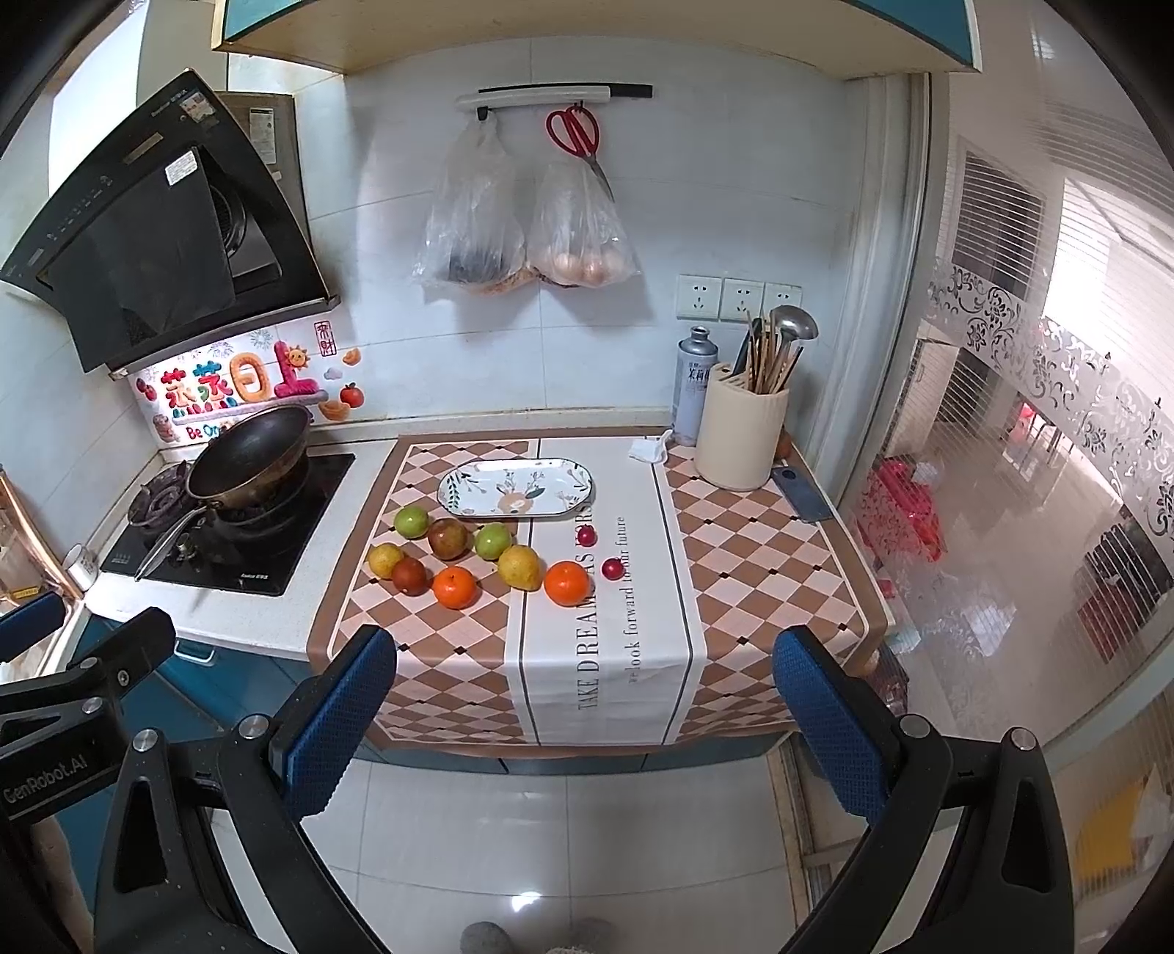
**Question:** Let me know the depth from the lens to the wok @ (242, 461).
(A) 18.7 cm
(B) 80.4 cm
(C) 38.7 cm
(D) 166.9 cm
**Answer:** B

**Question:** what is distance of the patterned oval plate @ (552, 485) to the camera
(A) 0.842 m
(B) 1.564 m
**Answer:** A

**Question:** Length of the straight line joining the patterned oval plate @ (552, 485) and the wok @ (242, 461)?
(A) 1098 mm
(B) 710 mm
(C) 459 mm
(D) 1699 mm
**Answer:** B

